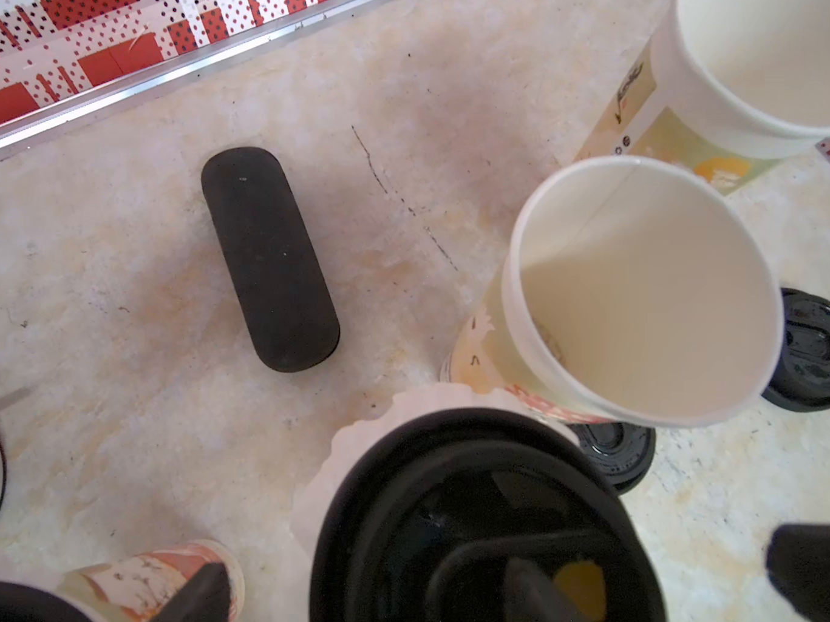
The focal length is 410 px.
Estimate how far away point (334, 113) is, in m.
0.346
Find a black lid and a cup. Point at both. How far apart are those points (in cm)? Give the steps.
Black lid: at (824, 355), depth ≈ 29.8 cm
Cup: at (650, 277), depth ≈ 17.5 cm
Difference in the image plane ≈ 21.5 cm
Depth difference = 29.8 - 17.5 = 12.3 cm
Distance = √(difference in the image plane² + depth difference²) = √(21.5² + 12.3²) = 24.8 cm
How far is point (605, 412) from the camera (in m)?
0.123
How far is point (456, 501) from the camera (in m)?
0.096
